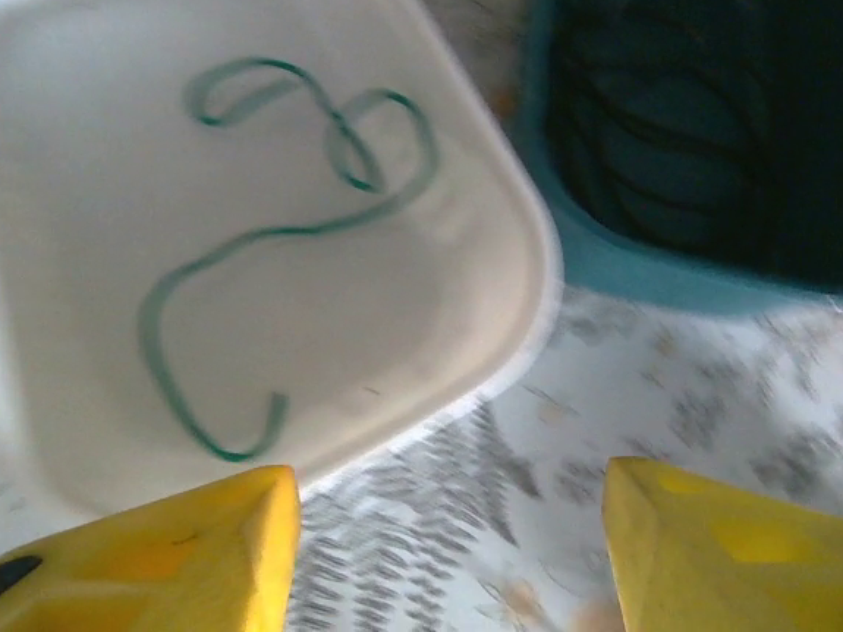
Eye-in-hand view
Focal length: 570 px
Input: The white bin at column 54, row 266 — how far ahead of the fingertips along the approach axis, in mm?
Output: Roughly 119 millimetres.
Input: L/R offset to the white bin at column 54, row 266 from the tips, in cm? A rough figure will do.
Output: 14 centimetres to the left.
